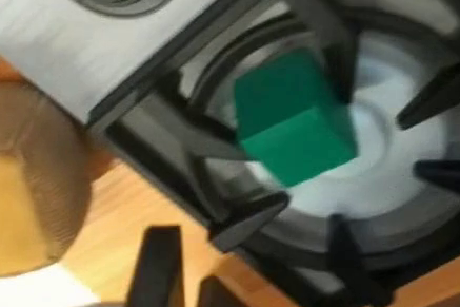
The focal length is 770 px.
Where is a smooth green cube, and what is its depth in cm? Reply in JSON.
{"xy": [295, 126], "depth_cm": 24.1}
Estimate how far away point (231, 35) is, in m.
0.26
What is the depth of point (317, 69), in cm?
25.1
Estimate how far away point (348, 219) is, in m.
0.30
